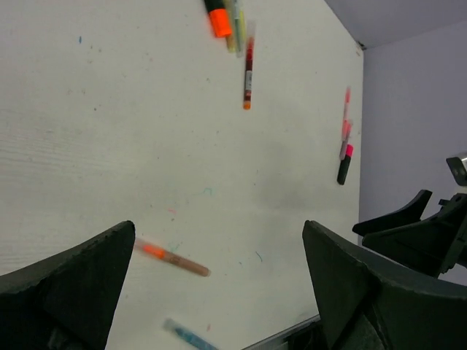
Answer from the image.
How far is the fingertip position from the orange-tipped pen near column 174, row 258? No need to be exact.
The fingertips are 210 millimeters from the orange-tipped pen near column 174, row 258.
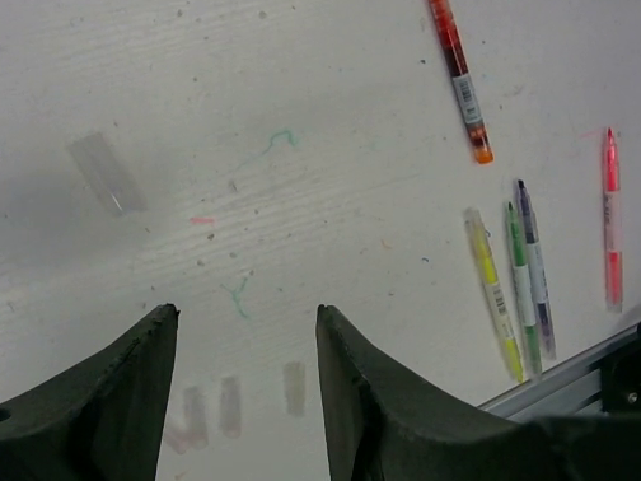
How far is the fingertip position from the orange-red pen? No need to be exact.
The fingertips are 215 millimeters from the orange-red pen.
